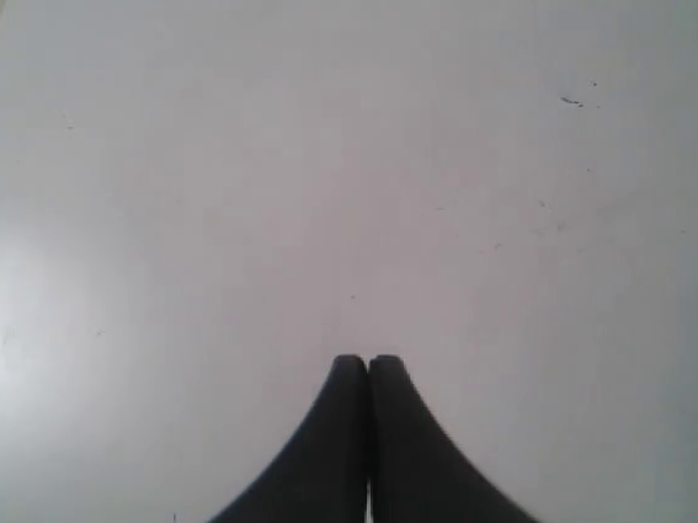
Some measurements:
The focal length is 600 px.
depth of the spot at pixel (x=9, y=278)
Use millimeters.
That's 520 millimeters.
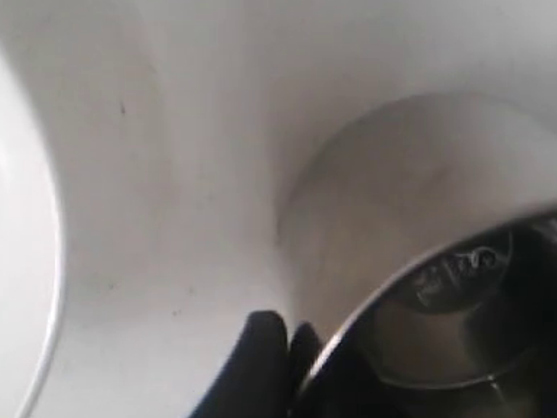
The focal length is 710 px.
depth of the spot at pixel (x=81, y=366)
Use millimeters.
That's 168 millimeters.
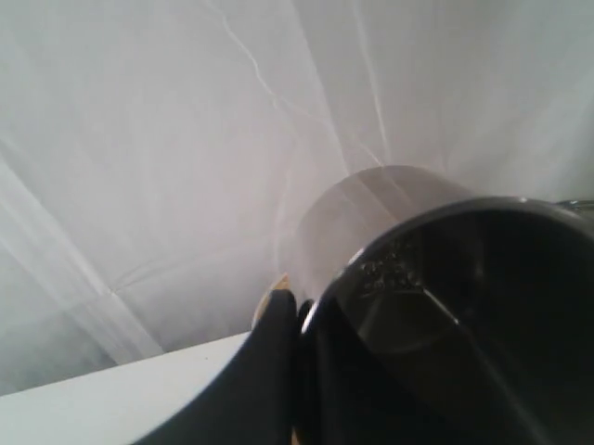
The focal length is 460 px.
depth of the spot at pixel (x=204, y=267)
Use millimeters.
That's 494 millimeters.
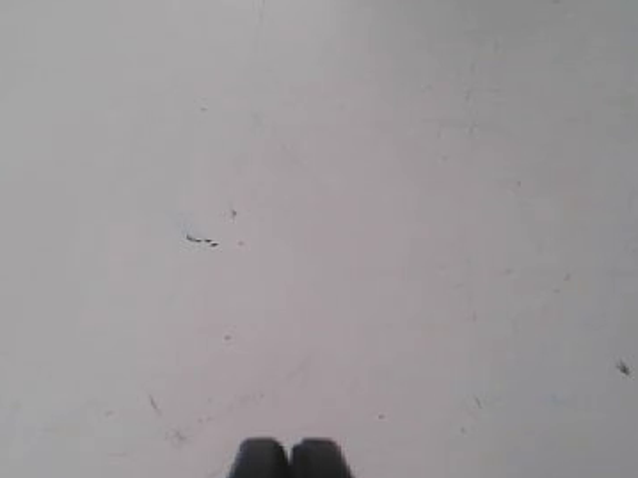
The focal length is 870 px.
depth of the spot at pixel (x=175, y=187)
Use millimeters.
That's 344 millimeters.
